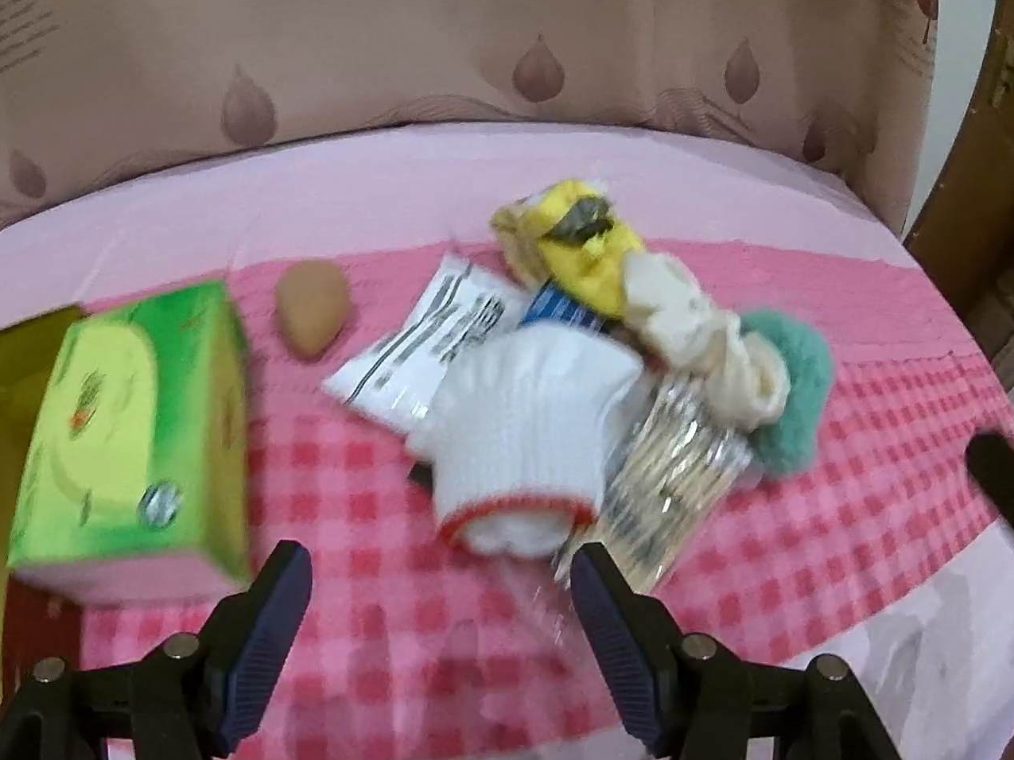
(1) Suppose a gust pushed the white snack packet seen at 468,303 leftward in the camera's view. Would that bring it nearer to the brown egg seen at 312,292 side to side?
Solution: yes
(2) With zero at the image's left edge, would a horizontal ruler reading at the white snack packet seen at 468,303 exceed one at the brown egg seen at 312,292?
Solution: yes
